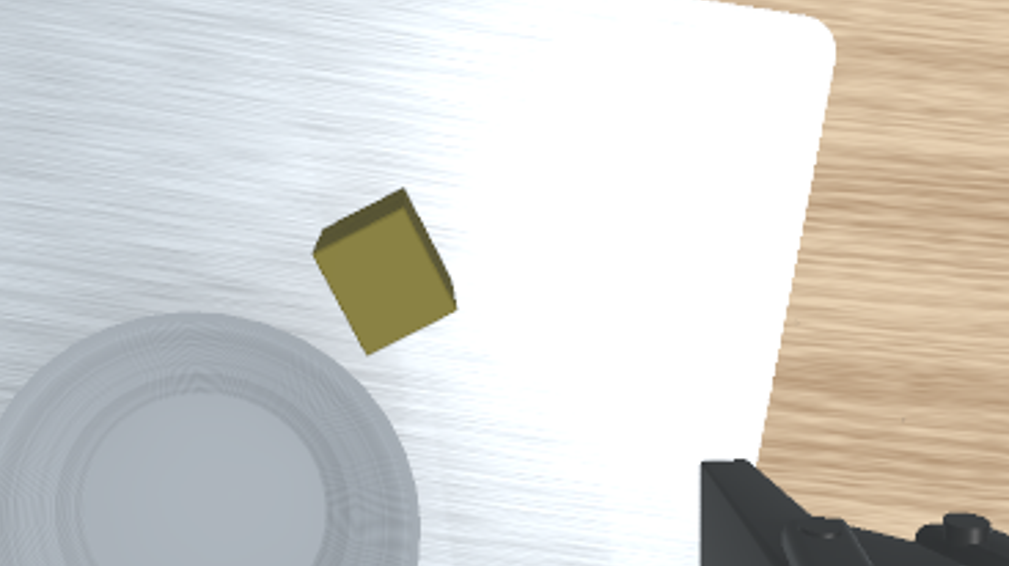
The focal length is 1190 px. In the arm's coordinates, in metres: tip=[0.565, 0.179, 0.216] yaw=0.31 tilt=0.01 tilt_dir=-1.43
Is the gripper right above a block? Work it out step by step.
Block: pixel (386, 273)
Going straight down, the gripper lands at: (377, 246)
Error right in the picture ≈ 0.003 m
Error up in the picture ≈ -0.008 m
Picture right, in the arm's axes = (cos(yaw), sin(yaw)) = (cos(0.31), sin(0.31)) = (0.952, 0.305)
Picture up, in the arm's axes = (-sin(yaw), cos(yaw)) = (-0.305, 0.952)
Move = error right * picture right + error up * picture up = 0.003 * (0.952, 0.305) + (-0.008) * (-0.305, 0.952) = (0.005, -0.007) m
New position = tip + move = (0.565, 0.179) + (0.005, -0.007) = (0.570, 0.172) m
Length of the move = sqrt(0.005^2 + (-0.007)^2) = 0.009 m
Lined up (within 0.02 m)? 0.009 < 0.02, so yes
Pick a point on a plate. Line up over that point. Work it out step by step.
Plate: pixel (193, 468)
Going straight down, the gripper lands at: (377, 246)
Error right in the picture ≈ -0.067 m
Error up in the picture ≈ -0.084 m
Picture right, in the arm's axes = (cos(yaw), sin(yaw)) = (cos(0.31), sin(0.31)) = (0.952, 0.305)
Picture up, in the arm's axes = (-sin(yaw), cos(yaw)) = (-0.305, 0.952)
Move = error right * picture right + error up * picture up = -0.067 * (0.952, 0.305) + (-0.084) * (-0.305, 0.952) = (-0.038, -0.100) m
New position = tip + move = (0.565, 0.179) + (-0.038, -0.100) = (0.527, 0.079) m
Length of the move = sqrt((-0.038)^2 + (-0.100)^2) = 0.107 m
Lined up before moving (within 0.02 m)? 0.107 >= 0.02, so no
